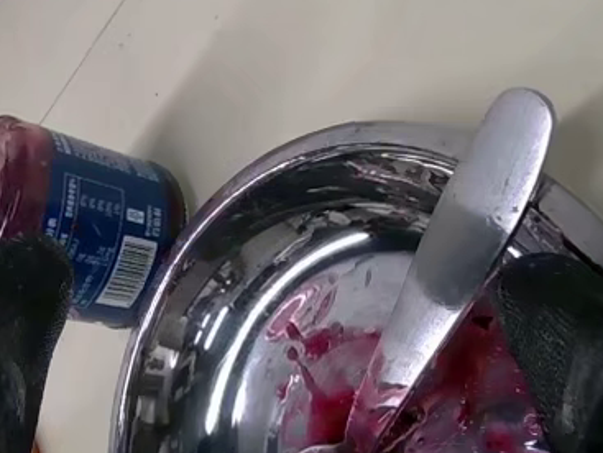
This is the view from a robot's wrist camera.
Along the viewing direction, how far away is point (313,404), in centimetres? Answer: 15.9 cm
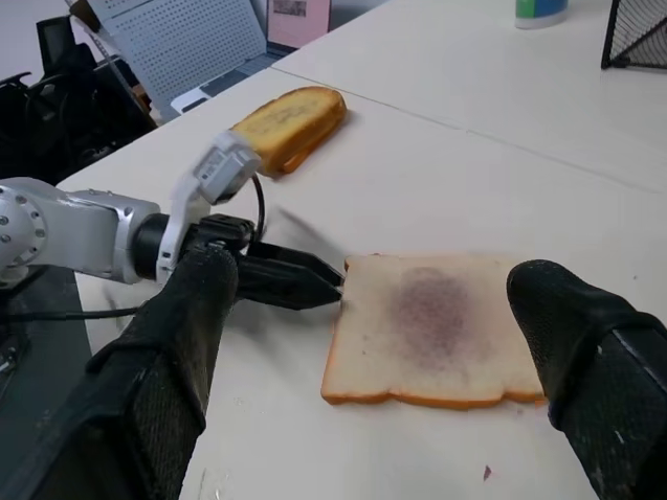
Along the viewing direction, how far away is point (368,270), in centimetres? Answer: 29.0 cm
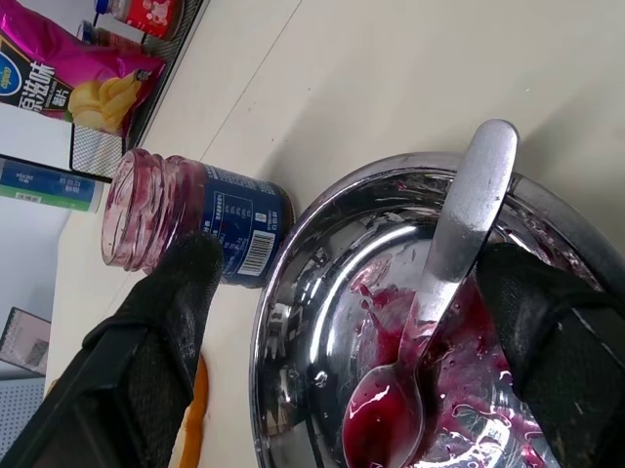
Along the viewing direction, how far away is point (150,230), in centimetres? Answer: 15.7 cm
